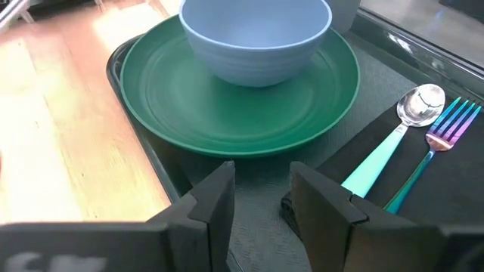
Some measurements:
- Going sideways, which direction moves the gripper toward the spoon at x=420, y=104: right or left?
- right
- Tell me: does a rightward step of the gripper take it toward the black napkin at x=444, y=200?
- yes
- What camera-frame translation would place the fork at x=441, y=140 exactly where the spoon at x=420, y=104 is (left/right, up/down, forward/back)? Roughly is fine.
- 1 cm to the left, then 4 cm up, then 1 cm forward
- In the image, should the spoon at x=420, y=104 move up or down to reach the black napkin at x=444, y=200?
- down
